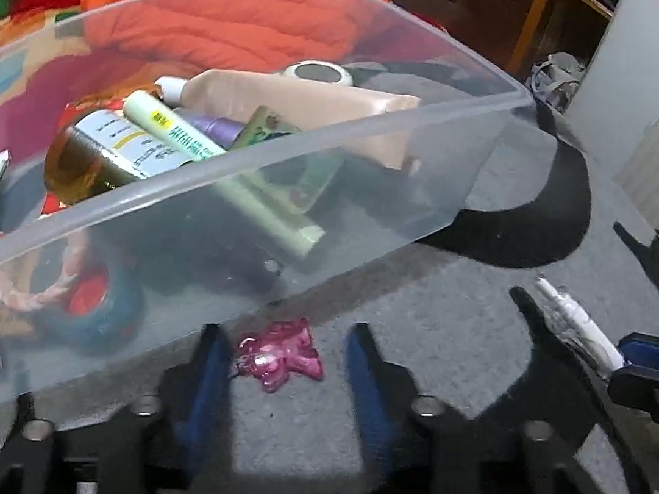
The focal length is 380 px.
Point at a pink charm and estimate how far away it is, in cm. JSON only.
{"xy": [280, 357], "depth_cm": 12.0}
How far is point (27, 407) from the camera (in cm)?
10.5
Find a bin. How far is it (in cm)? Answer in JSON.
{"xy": [179, 189], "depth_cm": 7.1}
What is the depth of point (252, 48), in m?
0.21
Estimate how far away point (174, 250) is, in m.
0.09
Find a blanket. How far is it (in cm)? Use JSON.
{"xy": [441, 335], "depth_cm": 12.8}
